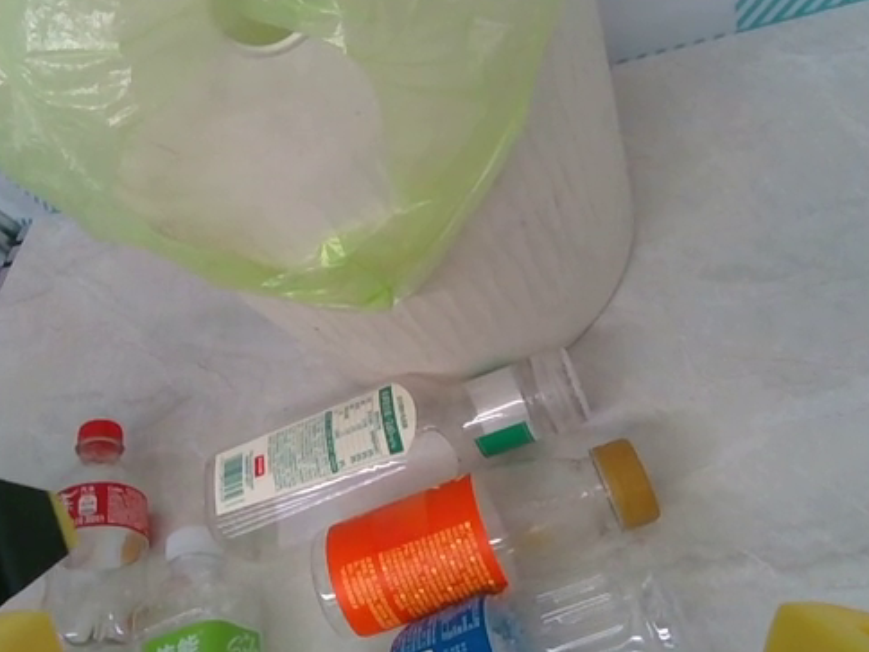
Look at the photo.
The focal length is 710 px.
For the white label at (365, 430) versus the thin crinkly yellow-green bag at (289, 119) in the camera frame, the vertical direction is down.
With the thin crinkly yellow-green bag at (289, 119) as reference, camera depth of the white label at (365, 430): farther.
The correct sideways move for the gripper to avoid the thin crinkly yellow-green bag at (289, 119) is to the right.
The white label at (365, 430) is, relative to the gripper in this image, on the left.
